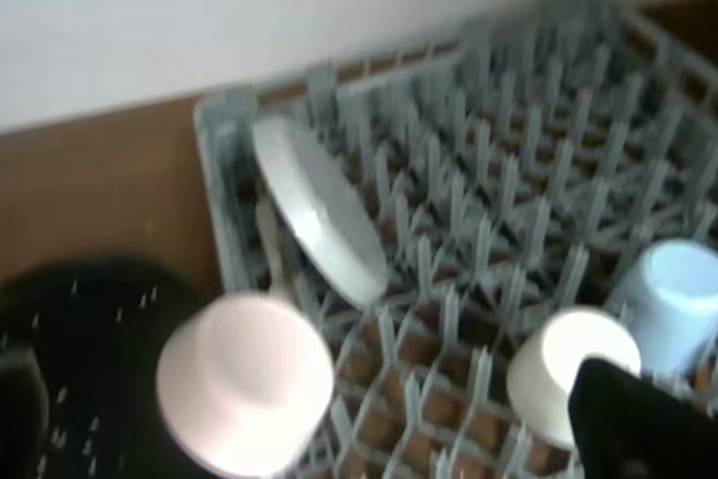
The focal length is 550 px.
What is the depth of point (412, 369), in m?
0.448
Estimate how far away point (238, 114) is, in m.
0.632
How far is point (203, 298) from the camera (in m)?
0.546
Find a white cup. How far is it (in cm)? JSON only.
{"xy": [246, 365], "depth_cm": 32.7}
